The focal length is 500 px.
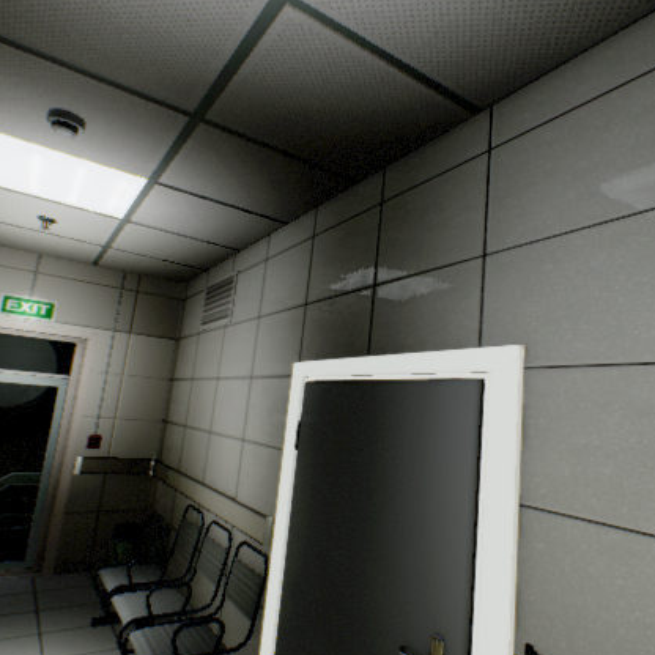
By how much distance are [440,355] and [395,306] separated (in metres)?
0.50

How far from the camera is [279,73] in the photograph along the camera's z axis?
219cm

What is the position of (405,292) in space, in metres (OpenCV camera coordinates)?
(0.41, -0.18, 2.52)

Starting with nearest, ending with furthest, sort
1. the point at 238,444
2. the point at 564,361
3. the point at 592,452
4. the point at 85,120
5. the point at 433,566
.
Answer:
the point at 592,452
the point at 564,361
the point at 433,566
the point at 85,120
the point at 238,444

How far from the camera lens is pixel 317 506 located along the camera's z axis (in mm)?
2839

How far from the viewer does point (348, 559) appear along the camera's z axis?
8.18 feet

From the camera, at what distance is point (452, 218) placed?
2298 millimetres

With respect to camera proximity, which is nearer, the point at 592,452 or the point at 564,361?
the point at 592,452

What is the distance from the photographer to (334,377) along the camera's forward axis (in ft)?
9.68

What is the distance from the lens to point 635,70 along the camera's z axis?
159 cm

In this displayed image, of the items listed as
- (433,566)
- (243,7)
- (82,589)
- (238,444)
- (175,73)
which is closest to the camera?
(243,7)

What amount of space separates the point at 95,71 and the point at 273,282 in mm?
1954

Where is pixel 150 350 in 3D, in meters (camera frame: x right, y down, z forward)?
(-2.06, 0.27, 6.31)

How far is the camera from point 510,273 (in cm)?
193

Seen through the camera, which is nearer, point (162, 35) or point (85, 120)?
point (162, 35)

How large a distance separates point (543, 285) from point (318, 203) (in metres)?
2.05

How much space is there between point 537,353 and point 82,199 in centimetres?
356

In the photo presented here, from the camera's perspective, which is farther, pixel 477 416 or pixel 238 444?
pixel 238 444

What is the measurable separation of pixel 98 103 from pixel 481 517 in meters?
2.61

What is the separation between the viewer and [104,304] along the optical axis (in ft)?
20.1

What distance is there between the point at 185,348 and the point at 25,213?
2101 millimetres

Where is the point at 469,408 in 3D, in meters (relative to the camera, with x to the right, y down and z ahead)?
(0.57, 0.32, 1.95)

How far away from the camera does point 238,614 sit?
357 cm
